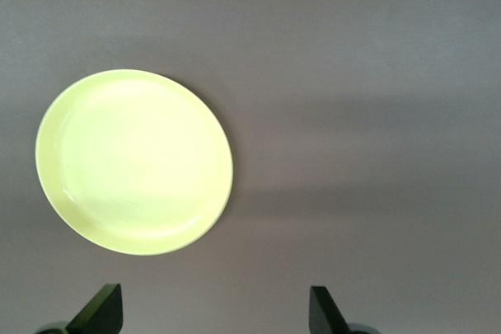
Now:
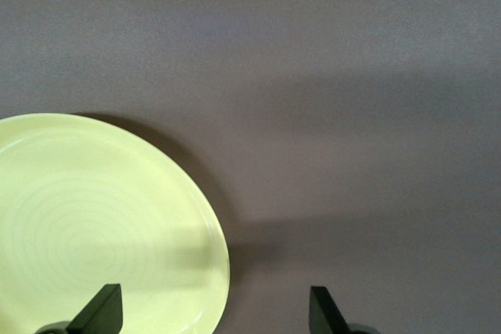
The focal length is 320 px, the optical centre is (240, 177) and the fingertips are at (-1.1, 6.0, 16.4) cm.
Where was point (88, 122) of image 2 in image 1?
[162, 78]
